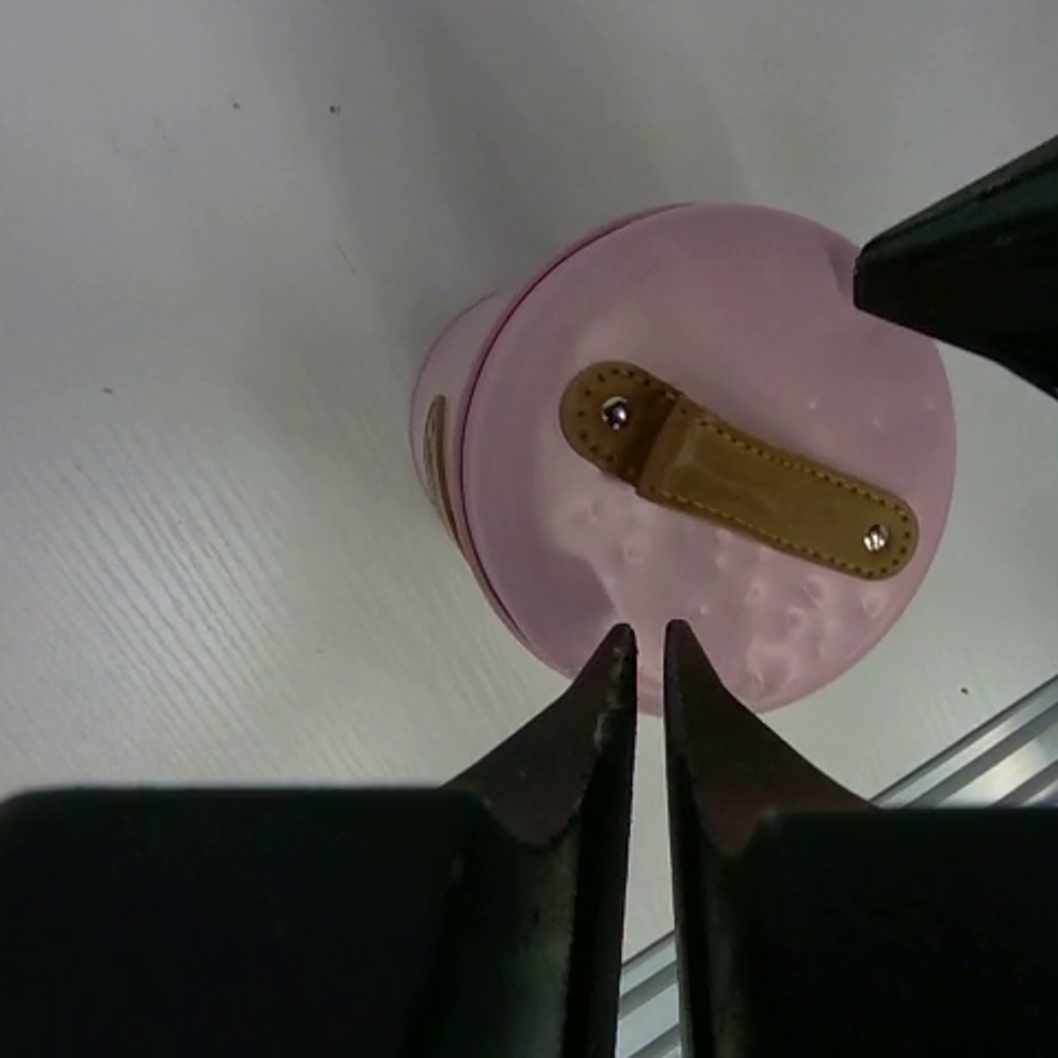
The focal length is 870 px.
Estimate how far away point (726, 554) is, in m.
0.170
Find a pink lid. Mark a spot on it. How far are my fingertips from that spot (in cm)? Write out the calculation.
Where the fingertips would meet: pixel (641, 640), depth ≈ 14.9 cm
Pink lid: pixel (724, 298), depth ≈ 16.2 cm
Ahead = object depth − fingertip depth = 16.2 − 14.9 = 1.3 cm
Right of the fingertips ≈ 1.5 cm
Down from the fingertips ≈ -6.2 cm
Total distance = √(ahead² + right² + down²) = √(1.3² + 1.5² + (-6.2)²) = 6.5 cm
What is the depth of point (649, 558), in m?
0.166
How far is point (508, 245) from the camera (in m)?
0.304
